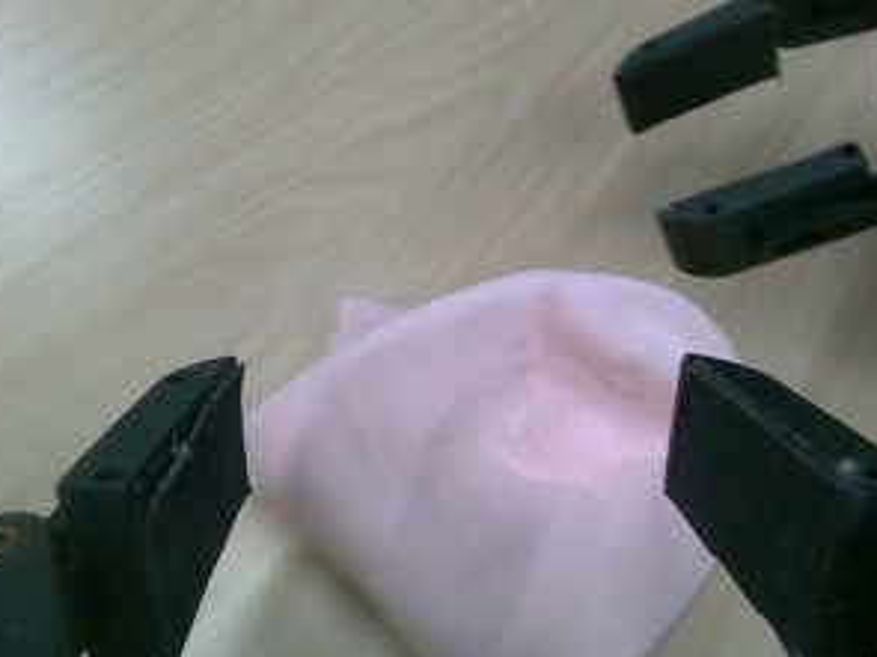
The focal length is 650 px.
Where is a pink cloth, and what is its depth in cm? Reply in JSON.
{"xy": [459, 456], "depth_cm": 13.6}
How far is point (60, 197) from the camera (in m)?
0.190
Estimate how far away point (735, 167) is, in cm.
22.2
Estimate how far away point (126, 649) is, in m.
0.069
